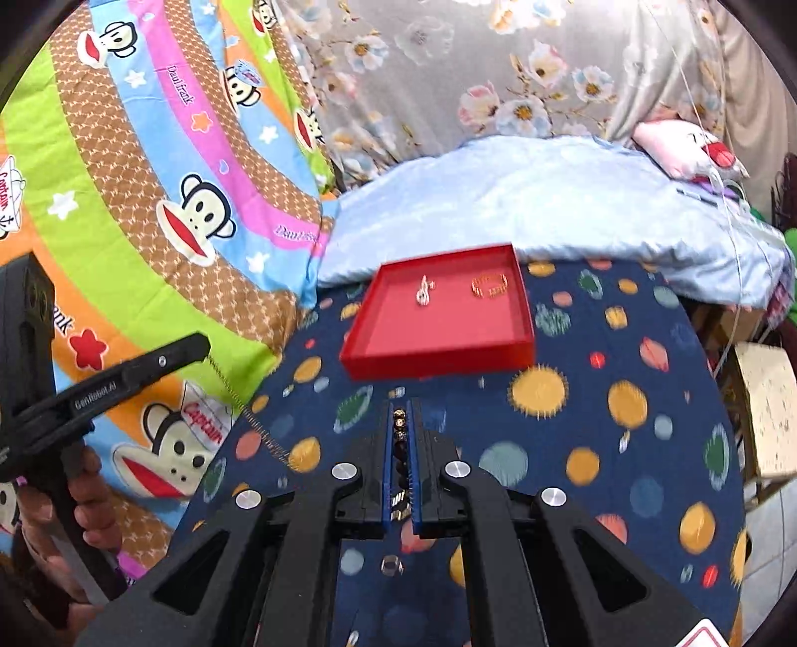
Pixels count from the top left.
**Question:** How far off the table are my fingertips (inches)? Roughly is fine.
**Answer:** 7

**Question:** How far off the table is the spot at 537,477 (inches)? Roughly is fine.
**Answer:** 0

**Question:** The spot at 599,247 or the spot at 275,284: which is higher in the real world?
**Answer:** spot at 275,284

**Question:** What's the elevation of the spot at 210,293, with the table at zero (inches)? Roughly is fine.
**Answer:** 6

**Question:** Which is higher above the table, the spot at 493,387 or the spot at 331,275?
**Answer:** spot at 331,275

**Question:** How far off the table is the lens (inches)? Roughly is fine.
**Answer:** 11

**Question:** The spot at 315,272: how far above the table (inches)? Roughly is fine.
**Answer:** 2

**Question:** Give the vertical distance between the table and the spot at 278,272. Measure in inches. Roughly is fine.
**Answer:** 3

